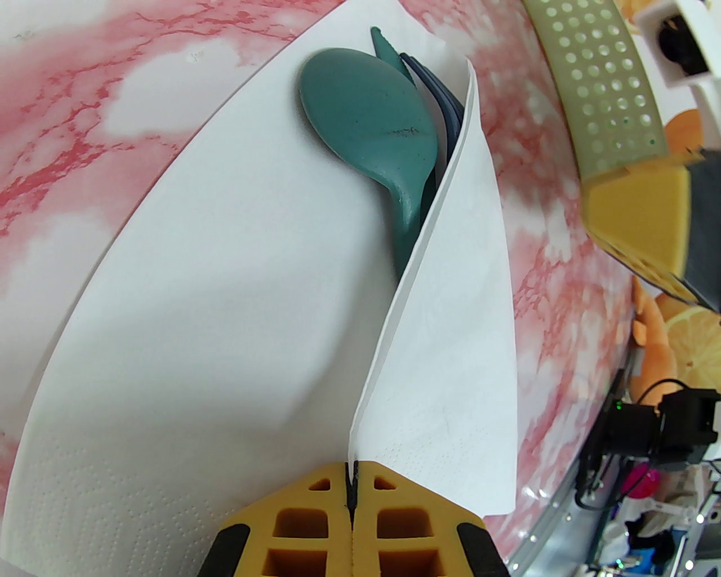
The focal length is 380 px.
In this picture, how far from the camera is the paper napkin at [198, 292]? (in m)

0.071 metres.

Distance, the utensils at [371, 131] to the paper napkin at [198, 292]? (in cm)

5.4 centimetres.

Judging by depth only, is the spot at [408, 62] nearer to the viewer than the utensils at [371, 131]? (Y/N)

N.

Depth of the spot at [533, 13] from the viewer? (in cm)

21.4 centimetres.

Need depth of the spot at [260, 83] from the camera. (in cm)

7.9 centimetres.

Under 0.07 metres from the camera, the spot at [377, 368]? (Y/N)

N.

